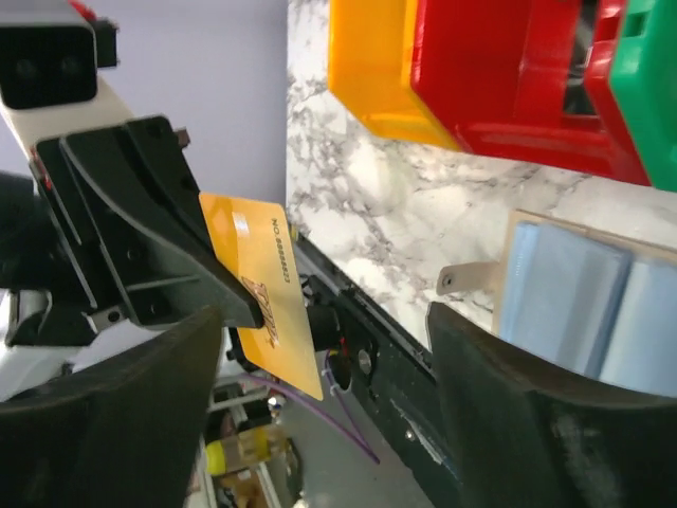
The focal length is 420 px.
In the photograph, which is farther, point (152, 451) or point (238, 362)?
point (238, 362)

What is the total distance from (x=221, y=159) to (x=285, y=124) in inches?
4.96

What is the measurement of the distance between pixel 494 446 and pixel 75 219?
0.200 metres

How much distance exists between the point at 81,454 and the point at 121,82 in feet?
2.220

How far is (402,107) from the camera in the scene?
1.199ft

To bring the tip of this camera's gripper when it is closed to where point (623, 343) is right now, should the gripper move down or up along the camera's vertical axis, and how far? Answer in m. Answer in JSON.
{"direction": "down", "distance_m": 0.027}

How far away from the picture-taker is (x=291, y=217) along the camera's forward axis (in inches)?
28.15

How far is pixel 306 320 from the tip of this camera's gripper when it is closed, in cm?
0.9

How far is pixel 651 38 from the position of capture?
0.423ft

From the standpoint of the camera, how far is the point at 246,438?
2.777ft

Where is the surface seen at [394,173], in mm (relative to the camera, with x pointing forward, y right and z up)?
(412, 52, 82)

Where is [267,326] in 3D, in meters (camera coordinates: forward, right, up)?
(0.175, -0.031, -0.030)

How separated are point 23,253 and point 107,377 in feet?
0.736

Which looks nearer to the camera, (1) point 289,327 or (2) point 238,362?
(1) point 289,327

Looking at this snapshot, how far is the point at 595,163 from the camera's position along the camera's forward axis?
0.193 meters

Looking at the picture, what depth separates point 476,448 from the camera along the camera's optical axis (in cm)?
9.5

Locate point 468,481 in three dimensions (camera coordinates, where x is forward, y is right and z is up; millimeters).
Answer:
(102, 31, -56)

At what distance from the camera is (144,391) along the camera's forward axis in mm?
87

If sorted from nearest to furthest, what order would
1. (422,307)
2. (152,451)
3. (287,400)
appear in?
(152,451)
(422,307)
(287,400)

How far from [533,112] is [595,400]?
0.786 feet

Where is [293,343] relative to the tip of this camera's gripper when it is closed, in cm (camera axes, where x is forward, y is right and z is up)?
(1.7, -1.3, -1.5)

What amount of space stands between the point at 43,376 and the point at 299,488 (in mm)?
598

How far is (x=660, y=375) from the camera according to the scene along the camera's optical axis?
0.203 meters

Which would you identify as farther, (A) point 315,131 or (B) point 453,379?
(A) point 315,131

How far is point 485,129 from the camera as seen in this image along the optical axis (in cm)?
23.8

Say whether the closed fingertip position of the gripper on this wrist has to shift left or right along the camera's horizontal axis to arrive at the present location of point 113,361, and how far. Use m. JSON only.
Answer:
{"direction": "left", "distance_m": 0.045}

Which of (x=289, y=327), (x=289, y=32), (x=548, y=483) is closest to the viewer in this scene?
(x=548, y=483)
